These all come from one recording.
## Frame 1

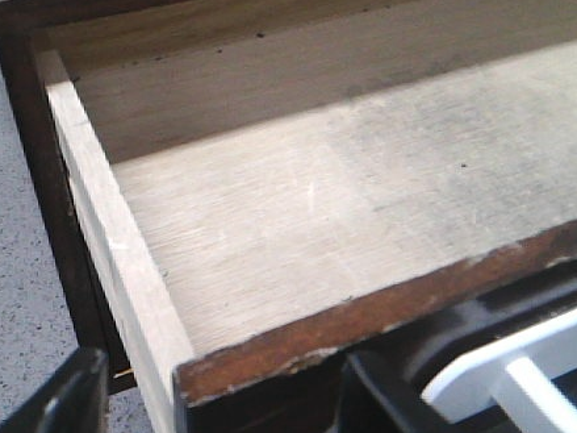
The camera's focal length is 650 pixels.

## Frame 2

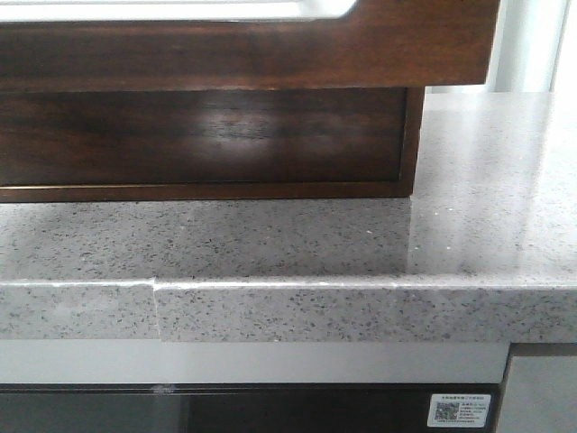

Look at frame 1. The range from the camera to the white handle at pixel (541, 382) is 15 cm.
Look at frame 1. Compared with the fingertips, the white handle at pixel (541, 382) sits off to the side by 7 cm to the right.
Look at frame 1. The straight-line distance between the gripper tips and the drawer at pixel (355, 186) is 16 cm.
